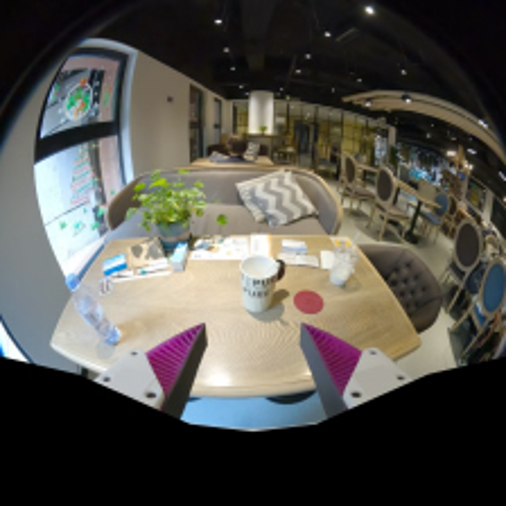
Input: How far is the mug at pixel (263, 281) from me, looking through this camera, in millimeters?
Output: Somewhere near 438 millimeters.
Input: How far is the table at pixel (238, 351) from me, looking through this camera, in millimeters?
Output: Somewhere near 414 millimeters.
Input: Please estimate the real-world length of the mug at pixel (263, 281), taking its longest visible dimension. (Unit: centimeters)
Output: It measures roughly 13.3 centimeters.
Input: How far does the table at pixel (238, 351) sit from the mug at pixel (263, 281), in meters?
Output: 0.175 meters or so.
